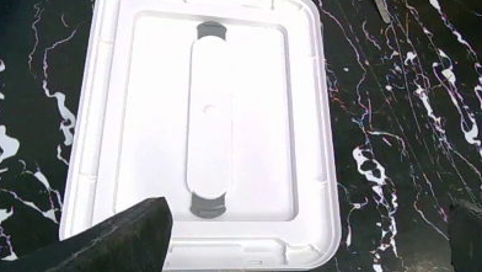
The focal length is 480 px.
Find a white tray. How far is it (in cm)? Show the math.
Pixel: (209, 117)
Edge pixels: (79, 112), (331, 143)
Size in the image = √((331 − 79)² + (143 − 112)²) = 254 px
True size ≈ 21.8 cm
Depth = focal length × true size ÷ size in the image = 480 × 21.8 ÷ 254 = 41.2 cm
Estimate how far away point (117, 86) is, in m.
0.42
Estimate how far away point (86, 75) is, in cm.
41.3
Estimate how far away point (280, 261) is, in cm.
39.2
